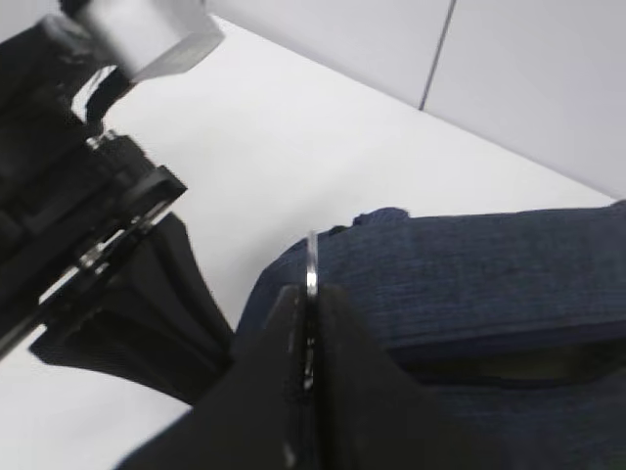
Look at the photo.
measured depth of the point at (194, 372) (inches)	8.2
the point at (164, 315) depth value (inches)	7.9
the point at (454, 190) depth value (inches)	20.8
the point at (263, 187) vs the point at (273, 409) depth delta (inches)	17.6
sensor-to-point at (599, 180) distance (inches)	20.9
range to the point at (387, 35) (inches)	23.3
